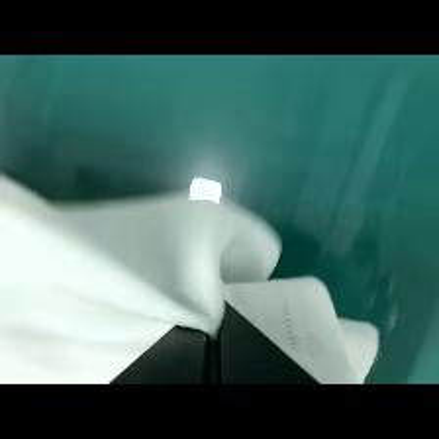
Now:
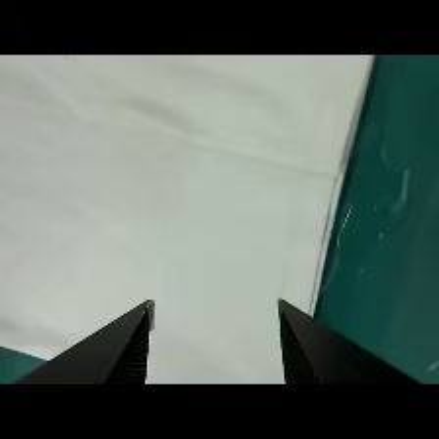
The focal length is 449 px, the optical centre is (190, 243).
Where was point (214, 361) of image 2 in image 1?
out of view
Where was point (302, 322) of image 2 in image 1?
on the gripper
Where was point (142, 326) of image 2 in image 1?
on the gripper
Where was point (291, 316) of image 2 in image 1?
on the gripper
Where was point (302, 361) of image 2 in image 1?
on the gripper
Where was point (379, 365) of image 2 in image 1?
on the gripper
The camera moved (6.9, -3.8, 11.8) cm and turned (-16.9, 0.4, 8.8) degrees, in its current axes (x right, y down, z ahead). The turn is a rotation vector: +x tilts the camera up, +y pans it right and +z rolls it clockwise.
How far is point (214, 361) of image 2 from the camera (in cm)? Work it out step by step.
In image 1: out of view, so can't triangulate
Depth ≈ 33.7 cm
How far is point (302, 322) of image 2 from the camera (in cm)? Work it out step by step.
In image 1: it moves with the camera, so can't triangulate
Depth ≈ 14.6 cm
